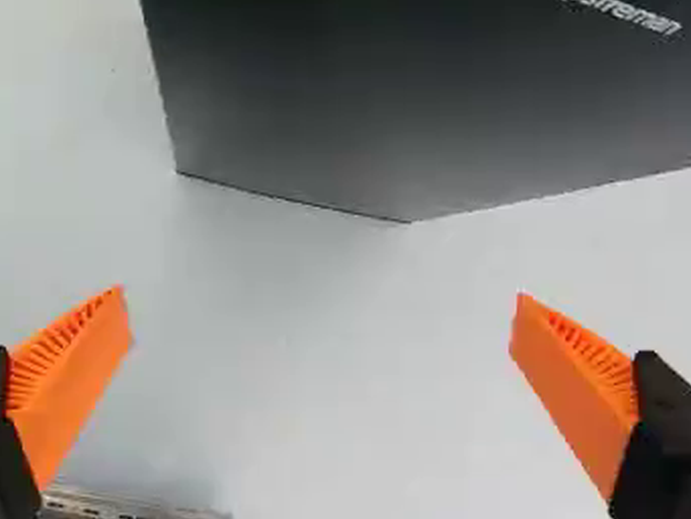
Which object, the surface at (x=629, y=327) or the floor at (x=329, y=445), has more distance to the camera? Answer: I think the surface at (x=629, y=327).
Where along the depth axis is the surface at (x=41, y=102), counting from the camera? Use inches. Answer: Maybe 30.9 in.
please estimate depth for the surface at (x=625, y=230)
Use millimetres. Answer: 1152 mm, roughly.
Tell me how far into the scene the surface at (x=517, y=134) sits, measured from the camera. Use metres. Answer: It's about 0.408 m away.
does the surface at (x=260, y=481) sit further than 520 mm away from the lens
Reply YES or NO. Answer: YES
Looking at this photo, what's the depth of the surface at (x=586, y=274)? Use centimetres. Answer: It's roughly 111.3 cm from the lens.
